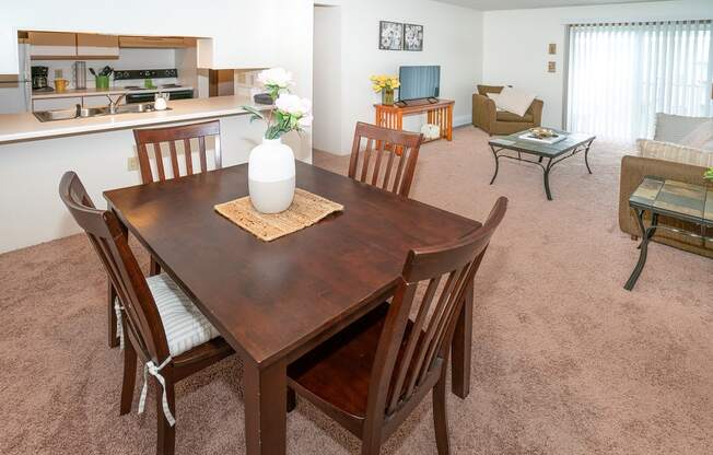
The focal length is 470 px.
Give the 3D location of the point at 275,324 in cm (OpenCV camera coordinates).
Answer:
(-20, 23, 112)

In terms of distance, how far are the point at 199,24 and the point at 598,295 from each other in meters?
3.39

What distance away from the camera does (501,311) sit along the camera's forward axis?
252cm

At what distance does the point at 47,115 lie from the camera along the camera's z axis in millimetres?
3486

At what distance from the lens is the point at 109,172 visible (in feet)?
11.4

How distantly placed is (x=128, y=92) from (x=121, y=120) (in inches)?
102

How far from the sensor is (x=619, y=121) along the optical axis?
7.34 metres

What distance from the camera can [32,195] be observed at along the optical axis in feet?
10.3

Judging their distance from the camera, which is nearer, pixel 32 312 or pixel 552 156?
pixel 32 312

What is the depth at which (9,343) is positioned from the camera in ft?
7.18

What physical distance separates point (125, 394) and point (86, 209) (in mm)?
929

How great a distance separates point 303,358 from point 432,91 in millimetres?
6225

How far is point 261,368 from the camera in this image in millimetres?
1022

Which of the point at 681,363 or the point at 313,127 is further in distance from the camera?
the point at 313,127

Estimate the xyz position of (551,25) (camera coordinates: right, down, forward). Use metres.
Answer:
(3.17, -3.28, 7.61)

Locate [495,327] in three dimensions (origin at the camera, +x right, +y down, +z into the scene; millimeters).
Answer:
(707, 508, 2375)

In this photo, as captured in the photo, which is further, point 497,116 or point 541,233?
point 497,116

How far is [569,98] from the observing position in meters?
7.77

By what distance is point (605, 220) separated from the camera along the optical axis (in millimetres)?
3875

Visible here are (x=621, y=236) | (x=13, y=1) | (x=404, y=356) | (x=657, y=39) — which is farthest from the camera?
(x=657, y=39)

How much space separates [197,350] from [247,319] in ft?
1.50

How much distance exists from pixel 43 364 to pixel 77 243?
143 cm

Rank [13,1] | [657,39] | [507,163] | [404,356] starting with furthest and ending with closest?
[657,39] > [507,163] > [13,1] > [404,356]
